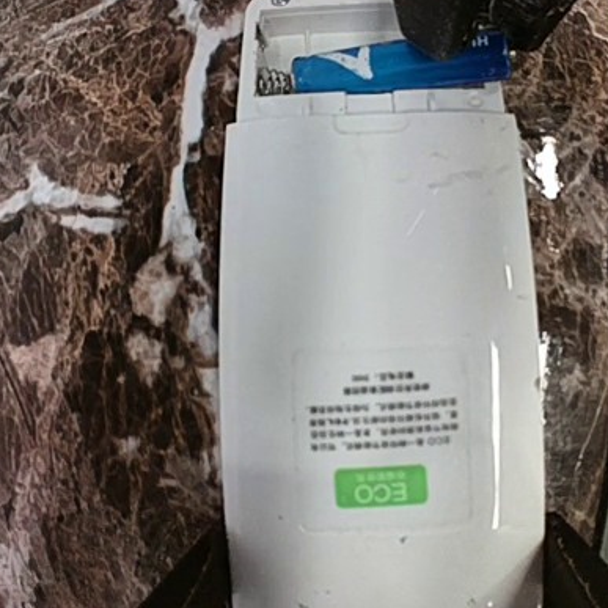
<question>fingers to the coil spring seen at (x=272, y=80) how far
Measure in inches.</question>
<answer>3.7</answer>
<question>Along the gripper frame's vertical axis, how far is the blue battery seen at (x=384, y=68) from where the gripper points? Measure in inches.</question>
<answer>up: 3.2</answer>
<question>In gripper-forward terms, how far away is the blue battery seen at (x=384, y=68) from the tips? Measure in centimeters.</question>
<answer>4.0</answer>
